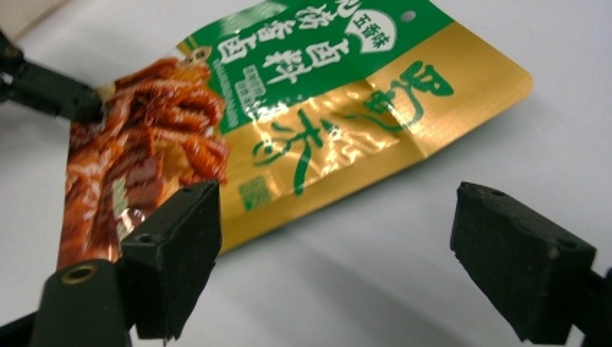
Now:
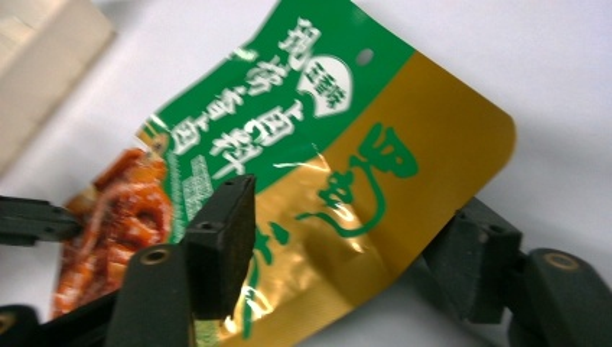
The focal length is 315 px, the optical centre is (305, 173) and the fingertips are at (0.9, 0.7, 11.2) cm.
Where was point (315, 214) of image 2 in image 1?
[360, 116]
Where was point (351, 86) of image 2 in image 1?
[395, 34]
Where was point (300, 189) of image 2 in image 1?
[347, 98]
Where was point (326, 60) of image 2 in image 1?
[374, 13]
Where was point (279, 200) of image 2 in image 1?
[328, 104]
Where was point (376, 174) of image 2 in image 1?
[415, 93]
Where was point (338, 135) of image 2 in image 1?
[382, 66]
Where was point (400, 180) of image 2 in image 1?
[437, 98]
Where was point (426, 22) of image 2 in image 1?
out of view
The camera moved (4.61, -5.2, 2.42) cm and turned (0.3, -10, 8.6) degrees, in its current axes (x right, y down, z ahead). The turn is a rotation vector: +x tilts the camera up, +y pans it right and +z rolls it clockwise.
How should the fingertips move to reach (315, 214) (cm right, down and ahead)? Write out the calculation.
Same point in image 1: (360, 116)
Lens distortion: small
Without the rotation = (360, 116) rotated by (-0.3, 10, -8.6) degrees = (409, 103)
Shift in y = 103 - 214 = -111 px
Pixels from centre = 103 - 173 = -70 px
Depth = (focal length · move down - pixels from centre · move ahead) / shift = (315 · (-5.2) - (-70) · 2.42) / (-111) = (-1638 - (-169.4)) / (-111) = -1468.6 / (-111) = 13.2 cm
Right of the camera = (x - centre x) · depth / focal length = (315 - 305) · 13.2 / 315 = 0.4 cm
Down from the camera = (y - centre y) · depth / focal length = (214 - 173) · 13.2 / 315 = 1.7 cm
From the fingertips = (right, down, depth) - fingertips = (0.4, 1.7, 13.2) - (0.9, 0.7, 11.2) = (-0.5, 1.0, 2.0) cm
Is that point where the fingertips would close? no
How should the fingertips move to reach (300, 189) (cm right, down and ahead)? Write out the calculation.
Same point in image 1: (347, 98)
Lens distortion: small
Without the rotation = (347, 98) rotated by (-0.3, 10, -8.6) degrees = (392, 87)
Shift in y = 87 - 189 = -102 px
Pixels from centre = 87 - 173 = -86 px
Depth = (focal length · move down - pixels from centre · move ahead) / shift = (315 · (-5.2) - (-86) · 2.42) / (-102) = (-1638 - (-208.12)) / (-102) = -1429.88 / (-102) = 14.0 cm
Right of the camera = (x - centre x) · depth / focal length = (300 - 305) · 14.0 / 315 = -0.2 cm
Down from the camera = (y - centre y) · depth / focal length = (189 - 173) · 14.0 / 315 = 0.7 cm
From the fingertips = (right, down, depth) - fingertips = (-0.2, 0.7, 14.0) - (0.9, 0.7, 11.2) = (-1.1, 0.0, 2.8) cm
Is that point where the fingertips would close? no
